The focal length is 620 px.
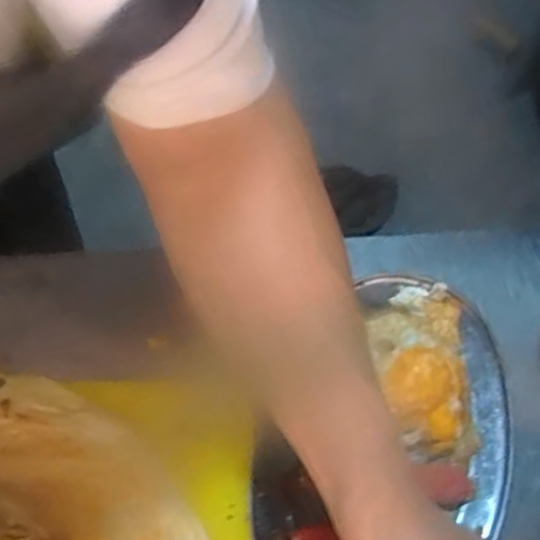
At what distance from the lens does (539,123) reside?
4.836 feet

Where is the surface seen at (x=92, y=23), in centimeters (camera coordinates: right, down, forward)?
(-7.4, -9.9, 26.7)

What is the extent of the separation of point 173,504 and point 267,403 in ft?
0.395

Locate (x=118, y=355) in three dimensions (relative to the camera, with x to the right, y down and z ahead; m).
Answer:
(-0.106, 0.061, 0.420)

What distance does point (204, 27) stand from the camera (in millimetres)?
274

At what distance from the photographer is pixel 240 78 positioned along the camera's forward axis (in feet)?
0.945

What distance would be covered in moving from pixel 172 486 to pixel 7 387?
121 millimetres

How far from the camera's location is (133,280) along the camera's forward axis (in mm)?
425

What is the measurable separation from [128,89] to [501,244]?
1.009 ft

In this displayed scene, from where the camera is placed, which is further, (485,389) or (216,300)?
(485,389)

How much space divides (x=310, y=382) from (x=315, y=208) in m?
0.084

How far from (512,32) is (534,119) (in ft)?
0.682

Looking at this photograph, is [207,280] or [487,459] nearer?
[207,280]

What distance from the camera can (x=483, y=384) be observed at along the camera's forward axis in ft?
1.365

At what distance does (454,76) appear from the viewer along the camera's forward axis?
1.650 metres

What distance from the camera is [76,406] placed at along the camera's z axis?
1.228 ft

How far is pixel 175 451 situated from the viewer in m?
0.372

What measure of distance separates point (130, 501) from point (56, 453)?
0.175 feet

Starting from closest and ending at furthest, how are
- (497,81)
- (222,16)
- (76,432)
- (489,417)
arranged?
(222,16) → (76,432) → (489,417) → (497,81)

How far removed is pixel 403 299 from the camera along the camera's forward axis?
0.433 meters

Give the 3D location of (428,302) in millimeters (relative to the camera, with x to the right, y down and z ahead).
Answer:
(106, 25, 430)

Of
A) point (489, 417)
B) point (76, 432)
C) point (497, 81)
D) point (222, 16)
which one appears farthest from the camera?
point (497, 81)

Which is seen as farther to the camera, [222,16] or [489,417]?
[489,417]
